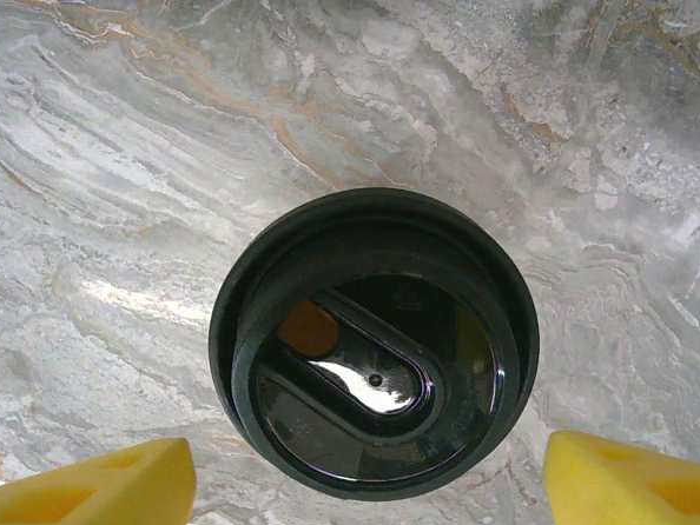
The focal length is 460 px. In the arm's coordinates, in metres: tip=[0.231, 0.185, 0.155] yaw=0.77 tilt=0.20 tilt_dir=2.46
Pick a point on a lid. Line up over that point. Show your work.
Lid: at (374, 341)
Going straight down, the gripper lands at: (370, 400)
Error right in the image ≈ 0.001 m
Error up in the image ≈ 0.017 m
Image right, in the arm's axes = (cos(yaw), sin(yaw)) = (cos(0.77), sin(0.77)) = (0.718, 0.696)
Image up, in the arm's axes = (-sin(yaw), cos(yaw)) = (-0.696, 0.718)
Move = error right · image right + error up · image up = 0.001 · (0.718, 0.696) + 0.017 · (-0.696, 0.718) = (-0.011, 0.013) m
Target = tip + move = (0.231, 0.185) + (-0.011, 0.013) = (0.220, 0.198) m
Distance to move = √((-0.011)² + 0.013²) = 0.017 m
Lined up before the move (within 0.02 m)? 0.017 < 0.02, so yes
